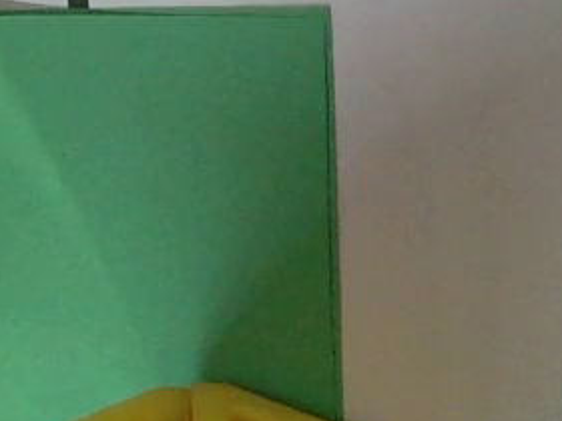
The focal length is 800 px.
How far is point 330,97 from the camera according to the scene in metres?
0.073

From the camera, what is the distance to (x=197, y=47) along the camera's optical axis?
0.079m

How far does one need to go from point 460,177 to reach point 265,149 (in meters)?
0.020

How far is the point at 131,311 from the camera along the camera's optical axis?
98 millimetres

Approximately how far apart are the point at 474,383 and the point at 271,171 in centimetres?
2.6

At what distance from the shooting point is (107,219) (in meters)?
0.096

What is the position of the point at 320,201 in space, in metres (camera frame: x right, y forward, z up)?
(0.003, 0.076, 0.001)

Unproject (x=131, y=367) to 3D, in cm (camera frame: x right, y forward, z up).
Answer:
(-1.9, 10.1, -2.0)

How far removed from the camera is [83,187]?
9.7 centimetres

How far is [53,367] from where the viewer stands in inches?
4.46

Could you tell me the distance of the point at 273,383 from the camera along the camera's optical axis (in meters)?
0.087

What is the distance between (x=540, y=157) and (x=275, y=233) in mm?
28

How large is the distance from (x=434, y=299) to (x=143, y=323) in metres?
0.039

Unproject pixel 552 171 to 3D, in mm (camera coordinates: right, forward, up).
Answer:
(20, 63, 3)

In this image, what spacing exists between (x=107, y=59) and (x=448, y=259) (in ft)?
0.142

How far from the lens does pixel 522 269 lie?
0.067 meters

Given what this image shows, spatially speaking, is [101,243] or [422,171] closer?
[422,171]

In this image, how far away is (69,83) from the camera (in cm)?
9.3
